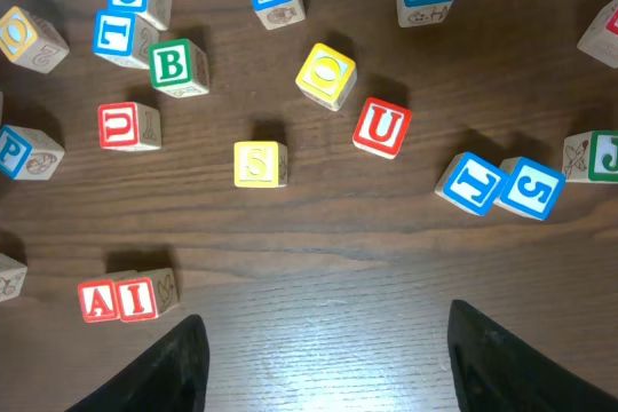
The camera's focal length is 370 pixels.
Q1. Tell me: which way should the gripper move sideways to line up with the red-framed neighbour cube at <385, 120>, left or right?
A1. right

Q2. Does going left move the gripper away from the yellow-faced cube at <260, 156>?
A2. no

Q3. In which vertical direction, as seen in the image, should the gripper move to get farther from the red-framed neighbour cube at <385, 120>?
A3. down

